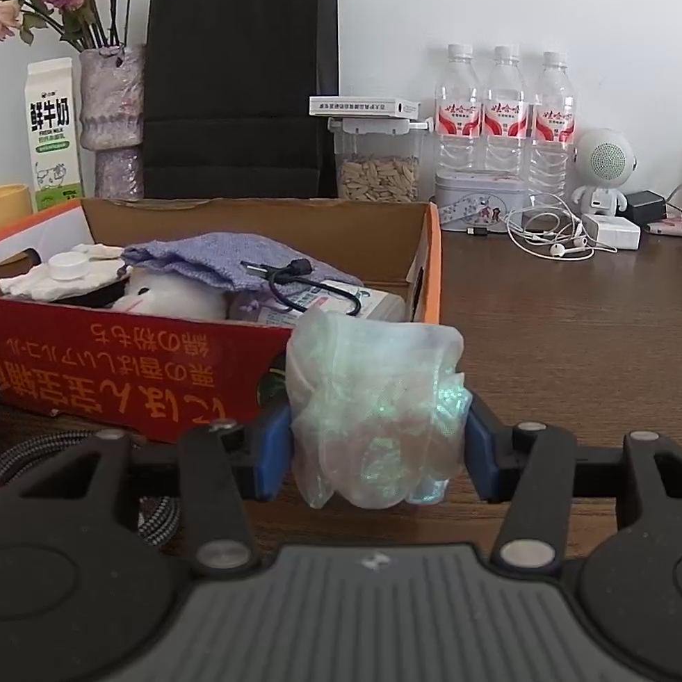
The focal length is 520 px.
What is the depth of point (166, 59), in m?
0.591
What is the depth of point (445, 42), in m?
0.634
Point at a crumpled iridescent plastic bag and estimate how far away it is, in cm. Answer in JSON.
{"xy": [377, 404], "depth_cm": 11.8}
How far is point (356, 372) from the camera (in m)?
0.124
